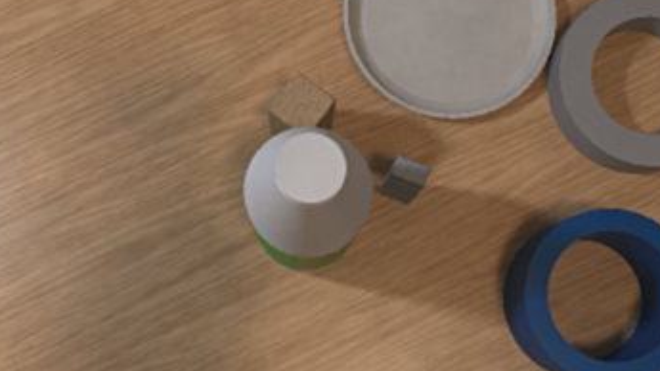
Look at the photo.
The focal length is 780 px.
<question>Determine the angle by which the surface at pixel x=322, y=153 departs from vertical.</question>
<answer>roughly 90°</answer>
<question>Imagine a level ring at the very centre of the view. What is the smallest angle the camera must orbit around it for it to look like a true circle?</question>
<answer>roughly 11°</answer>
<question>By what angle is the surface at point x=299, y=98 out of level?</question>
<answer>roughly 0°</answer>
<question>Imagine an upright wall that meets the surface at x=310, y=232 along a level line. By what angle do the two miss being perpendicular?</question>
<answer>roughly 61°</answer>
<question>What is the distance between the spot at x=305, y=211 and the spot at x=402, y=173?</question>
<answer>roughly 4 inches</answer>
